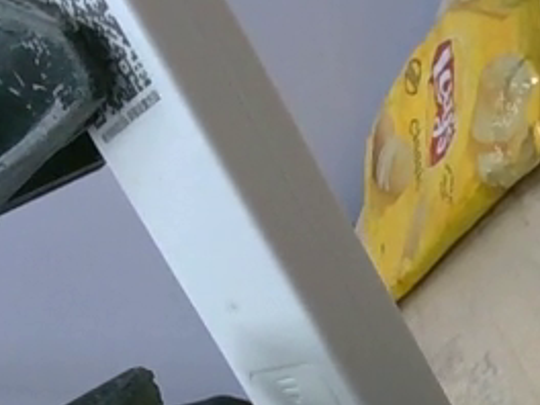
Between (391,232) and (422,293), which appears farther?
(391,232)

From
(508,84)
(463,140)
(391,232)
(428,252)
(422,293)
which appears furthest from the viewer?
(391,232)

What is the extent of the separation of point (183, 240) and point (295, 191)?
0.083 ft

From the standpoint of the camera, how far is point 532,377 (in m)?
0.374

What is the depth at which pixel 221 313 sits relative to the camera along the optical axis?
0.511 feet

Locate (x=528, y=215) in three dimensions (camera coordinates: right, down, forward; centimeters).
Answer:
(13.6, 0.6, 41.3)

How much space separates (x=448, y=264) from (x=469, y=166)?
83mm

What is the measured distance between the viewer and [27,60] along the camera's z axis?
5.99 inches

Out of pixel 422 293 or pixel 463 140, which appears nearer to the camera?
pixel 463 140

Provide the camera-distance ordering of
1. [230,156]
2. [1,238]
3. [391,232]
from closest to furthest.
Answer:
[230,156], [391,232], [1,238]

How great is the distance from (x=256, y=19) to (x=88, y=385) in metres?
0.372

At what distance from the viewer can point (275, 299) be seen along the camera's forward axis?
0.142 metres

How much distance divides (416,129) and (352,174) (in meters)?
0.158

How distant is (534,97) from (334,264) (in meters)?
0.284

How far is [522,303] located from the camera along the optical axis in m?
0.398

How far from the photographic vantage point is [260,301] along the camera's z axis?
0.145 meters

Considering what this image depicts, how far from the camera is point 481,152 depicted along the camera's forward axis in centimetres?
42.2

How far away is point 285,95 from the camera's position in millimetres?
656

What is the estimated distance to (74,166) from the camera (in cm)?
22.0

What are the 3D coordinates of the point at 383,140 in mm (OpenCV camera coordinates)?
(85, -46, 599)

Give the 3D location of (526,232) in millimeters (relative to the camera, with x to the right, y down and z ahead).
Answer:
(135, 15, 412)

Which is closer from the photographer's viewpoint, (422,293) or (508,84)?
(508,84)

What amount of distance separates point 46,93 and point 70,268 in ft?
1.877
